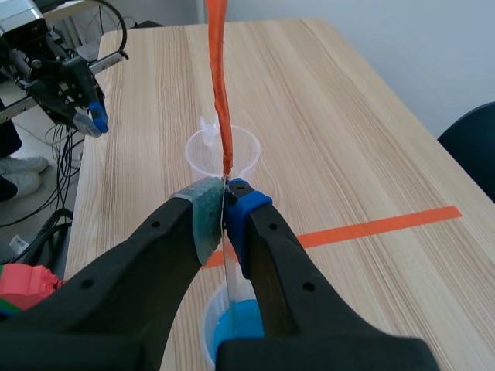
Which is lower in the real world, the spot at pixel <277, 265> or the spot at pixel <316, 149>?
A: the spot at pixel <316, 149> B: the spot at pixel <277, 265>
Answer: A
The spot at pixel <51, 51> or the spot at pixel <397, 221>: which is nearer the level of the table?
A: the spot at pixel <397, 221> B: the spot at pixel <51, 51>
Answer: A
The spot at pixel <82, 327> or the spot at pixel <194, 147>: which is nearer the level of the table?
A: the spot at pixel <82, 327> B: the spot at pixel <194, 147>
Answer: B
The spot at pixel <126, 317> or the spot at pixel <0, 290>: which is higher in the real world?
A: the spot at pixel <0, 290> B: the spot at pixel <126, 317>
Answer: B
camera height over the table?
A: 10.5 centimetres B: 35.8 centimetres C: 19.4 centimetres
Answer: B
